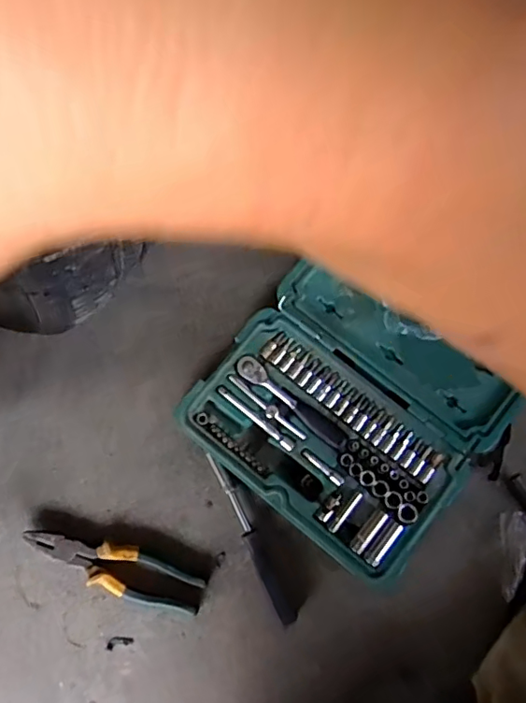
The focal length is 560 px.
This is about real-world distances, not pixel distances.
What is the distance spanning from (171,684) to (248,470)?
234mm

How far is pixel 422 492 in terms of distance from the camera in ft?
1.912

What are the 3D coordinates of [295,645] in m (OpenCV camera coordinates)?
(0.034, 0.311, 0.582)

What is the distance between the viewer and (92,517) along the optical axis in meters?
0.598

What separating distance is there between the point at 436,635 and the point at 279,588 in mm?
171

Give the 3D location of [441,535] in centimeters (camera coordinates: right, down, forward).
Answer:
(19.4, 20.0, 60.6)

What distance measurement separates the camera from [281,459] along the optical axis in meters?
0.606

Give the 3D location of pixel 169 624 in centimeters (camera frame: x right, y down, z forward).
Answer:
(-9.8, 28.6, 57.4)

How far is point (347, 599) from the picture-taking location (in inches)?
23.55

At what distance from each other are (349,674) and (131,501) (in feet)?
0.960

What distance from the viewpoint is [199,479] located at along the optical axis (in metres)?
0.618

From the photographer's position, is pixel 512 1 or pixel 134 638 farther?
pixel 512 1

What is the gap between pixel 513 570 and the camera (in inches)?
23.31

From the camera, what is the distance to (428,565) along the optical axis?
0.600 m

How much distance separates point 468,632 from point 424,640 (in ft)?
0.150

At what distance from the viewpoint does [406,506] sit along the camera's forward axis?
1.895 ft

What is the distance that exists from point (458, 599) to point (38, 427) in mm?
495

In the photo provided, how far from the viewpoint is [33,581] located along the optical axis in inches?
22.93

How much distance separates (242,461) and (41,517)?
8.94 inches

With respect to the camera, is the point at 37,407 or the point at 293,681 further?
the point at 37,407

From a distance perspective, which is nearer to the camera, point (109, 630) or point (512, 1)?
point (109, 630)
